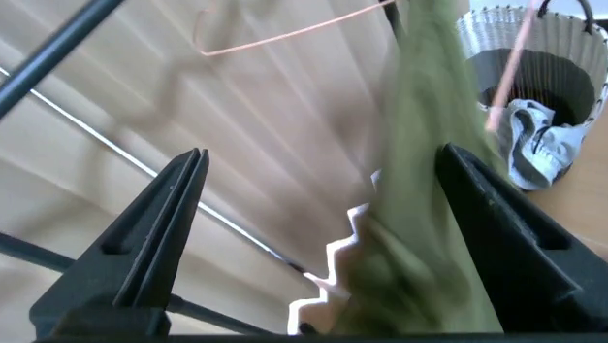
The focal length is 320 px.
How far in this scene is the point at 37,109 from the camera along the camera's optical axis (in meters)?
0.468

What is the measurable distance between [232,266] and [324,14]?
2.386ft

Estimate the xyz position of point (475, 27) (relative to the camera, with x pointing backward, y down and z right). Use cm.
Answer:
(-104.8, -47.3, 56.4)

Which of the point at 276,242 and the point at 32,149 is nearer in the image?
the point at 32,149

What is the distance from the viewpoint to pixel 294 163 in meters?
0.929

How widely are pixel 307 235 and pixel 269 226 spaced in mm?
207

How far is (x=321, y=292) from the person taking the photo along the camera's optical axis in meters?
1.198

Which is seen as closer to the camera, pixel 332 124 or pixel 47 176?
pixel 47 176

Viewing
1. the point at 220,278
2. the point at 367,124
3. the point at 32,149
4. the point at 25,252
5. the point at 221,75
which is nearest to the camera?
the point at 25,252

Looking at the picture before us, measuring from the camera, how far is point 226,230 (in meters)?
0.773

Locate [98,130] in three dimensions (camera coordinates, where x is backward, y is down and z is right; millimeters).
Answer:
(-529, -69, -349)

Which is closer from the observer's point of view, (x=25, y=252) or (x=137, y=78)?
(x=25, y=252)

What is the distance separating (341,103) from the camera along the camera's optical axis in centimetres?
99.2

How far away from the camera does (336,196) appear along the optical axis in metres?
1.132

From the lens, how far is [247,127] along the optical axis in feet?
2.548

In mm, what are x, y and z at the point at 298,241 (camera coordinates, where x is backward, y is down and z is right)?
(-1045, 228, -21)

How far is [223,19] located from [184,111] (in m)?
0.204

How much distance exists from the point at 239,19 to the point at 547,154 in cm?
74.8

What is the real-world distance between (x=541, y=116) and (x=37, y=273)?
1.057 meters

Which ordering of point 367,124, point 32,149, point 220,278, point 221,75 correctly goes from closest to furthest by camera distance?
point 32,149
point 221,75
point 220,278
point 367,124

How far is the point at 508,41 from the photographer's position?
1.005 metres

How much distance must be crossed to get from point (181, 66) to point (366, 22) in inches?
22.90

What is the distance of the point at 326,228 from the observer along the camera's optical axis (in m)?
1.151
